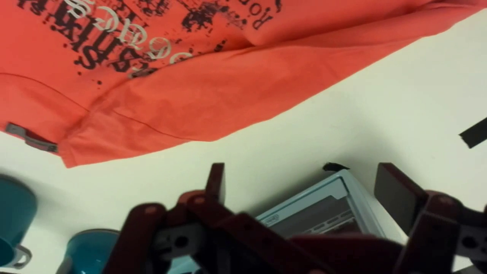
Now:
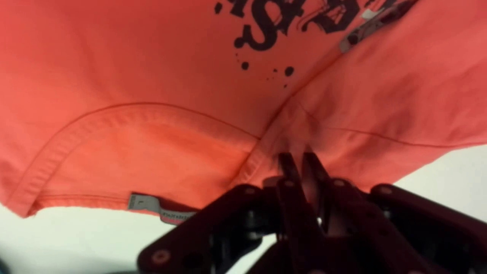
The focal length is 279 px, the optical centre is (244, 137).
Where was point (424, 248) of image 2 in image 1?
on the gripper
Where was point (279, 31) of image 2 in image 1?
[96, 63]
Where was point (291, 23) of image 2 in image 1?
[102, 61]
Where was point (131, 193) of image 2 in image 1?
[9, 122]
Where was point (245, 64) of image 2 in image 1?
[80, 72]
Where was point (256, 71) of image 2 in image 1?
[85, 77]
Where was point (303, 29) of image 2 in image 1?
[107, 66]
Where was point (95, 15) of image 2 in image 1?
out of view
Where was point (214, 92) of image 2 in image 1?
[62, 81]
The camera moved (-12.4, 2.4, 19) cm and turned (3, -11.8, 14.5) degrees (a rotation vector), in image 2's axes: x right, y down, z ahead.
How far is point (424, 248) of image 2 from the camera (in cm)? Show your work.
Match in image 1: it moves with the camera, so can't triangulate
Depth by eye ≈ 10.5 cm
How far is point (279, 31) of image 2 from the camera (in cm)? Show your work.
Match in image 1: (96, 63)
Lens distortion: small
With the camera's turn undone = (96, 63) rotated by (-3, 11.8, -14.5) degrees = (153, 113)
Shift in x = 153 - 279 = -126 px
Pixels from centre = 153 - 244 = -91 px
Depth = (focal length · move right - pixels from centre · move ahead) / shift = (279 · (-12.4) - (-91) · 19) / (-126) = (-3459.6 - (-1729)) / (-126) = -1730.6 / (-126) = 13.7 cm
